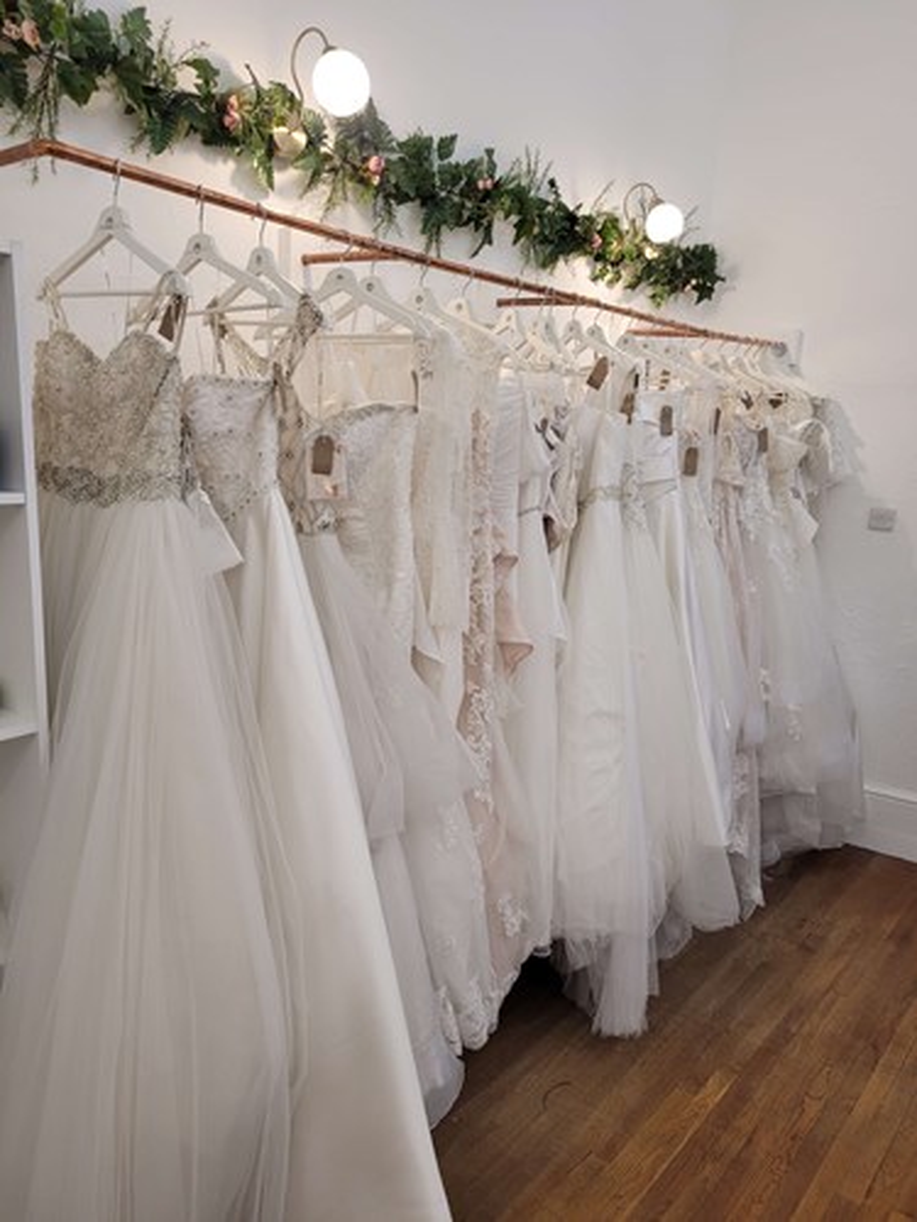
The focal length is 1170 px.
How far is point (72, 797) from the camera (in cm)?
260.1
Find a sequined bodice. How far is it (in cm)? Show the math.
Location: (108, 419)
Endpoints: (72, 333), (128, 499)
Span in pixels = √((128 - 72)² + (499 - 333)²) = 175 px
Actual span ≈ 42.8 cm
Distance = focal length · actual span / span in pixels = 1170 · 42.8 / 175 = 286.1 cm
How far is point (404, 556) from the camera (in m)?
3.19
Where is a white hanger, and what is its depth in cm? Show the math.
Location: (96, 245)
Endpoints: (45, 277), (179, 272)
Span in pixels = √((179 - 45)² + (277 - 272)²) = 134 px
Actual span ≈ 33.3 cm
Distance = focal length · actual span / span in pixels = 1170 · 33.3 / 134 = 290.8 cm
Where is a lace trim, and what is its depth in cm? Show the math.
Location: (108, 485)
Endpoints: (40, 480), (182, 490)
Span in pixels = √((182 - 40)² + (490 - 480)²) = 142 px
Actual span ≈ 34.7 cm
Distance = focal length · actual span / span in pixels = 1170 · 34.7 / 142 = 285.9 cm
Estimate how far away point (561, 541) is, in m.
3.85
